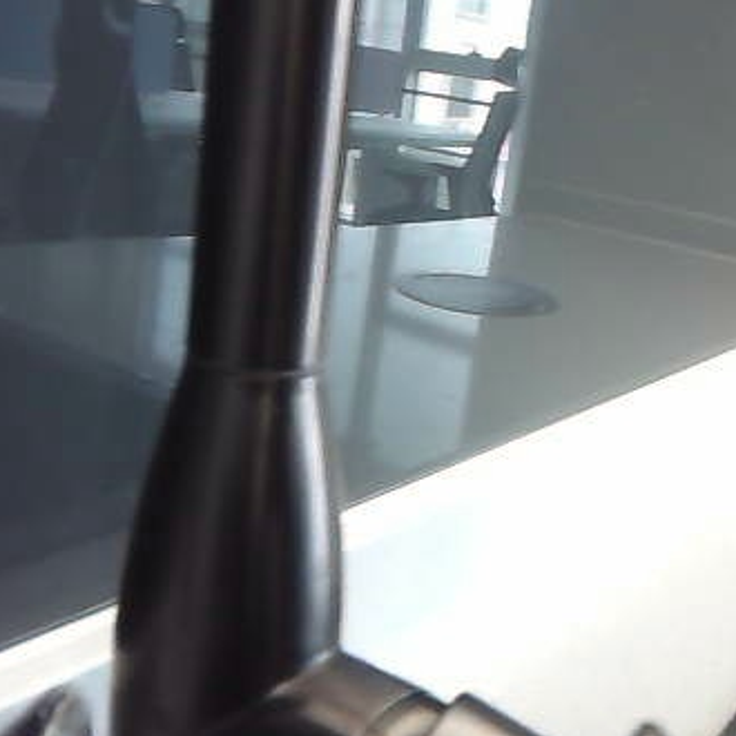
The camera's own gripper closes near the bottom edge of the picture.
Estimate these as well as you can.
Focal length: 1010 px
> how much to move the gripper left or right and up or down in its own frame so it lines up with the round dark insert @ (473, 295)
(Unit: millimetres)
Go 7 millimetres to the left and 102 millimetres down.
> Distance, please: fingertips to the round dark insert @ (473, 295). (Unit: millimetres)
The gap is 301 millimetres.
